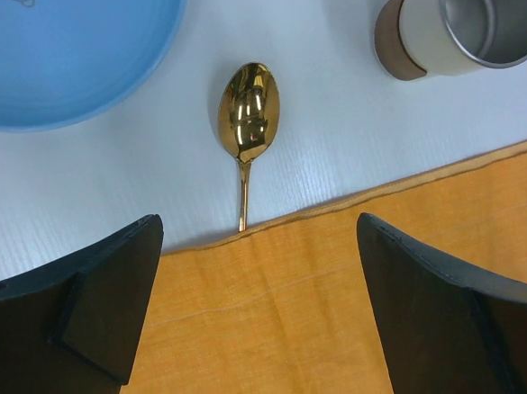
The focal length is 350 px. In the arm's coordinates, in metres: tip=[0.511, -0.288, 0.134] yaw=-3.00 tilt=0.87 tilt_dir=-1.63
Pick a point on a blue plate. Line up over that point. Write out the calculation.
Blue plate: at (64, 38)
Where the gripper would land: (227, 202)
Offset right in the image ≈ -0.104 m
Offset up in the image ≈ 0.108 m
Image right, in the arm's axes = (cos(yaw), sin(yaw)) = (cos(-3.00), sin(-3.00)) = (-0.990, -0.141)
Image up, in the arm's axes = (-sin(yaw), cos(yaw)) = (0.141, -0.990)
Move = offset right × image right + offset up × image up = -0.104 × (-0.990, -0.141) + 0.108 × (0.141, -0.990) = (0.118, -0.092) m
New position = tip + move = (0.511, -0.288) + (0.118, -0.092) = (0.629, -0.380) m
Length of the move = √(0.118² + (-0.092)²) = 0.150 m
Lined up already (within 0.02 m)? 0.150 ≥ 0.02, so no
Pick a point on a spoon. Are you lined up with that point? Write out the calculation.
Spoon: at (248, 117)
Where the gripper would land: (227, 202)
Offset right in the image ≈ 0.010 m
Offset up in the image ≈ 0.056 m
Image right, in the arm's axes = (cos(yaw), sin(yaw)) = (cos(-3.00), sin(-3.00)) = (-0.990, -0.141)
Image up, in the arm's axes = (-sin(yaw), cos(yaw)) = (0.141, -0.990)
Move = offset right × image right + offset up × image up = 0.010 × (-0.990, -0.141) + 0.056 × (0.141, -0.990) = (-0.002, -0.057) m
New position = tip + move = (0.511, -0.288) + (-0.002, -0.057) = (0.509, -0.345) m
Length of the move = √((-0.002)² + (-0.057)²) = 0.057 m
Lined up (within 0.02 m)? 0.057 ≥ 0.02, so no
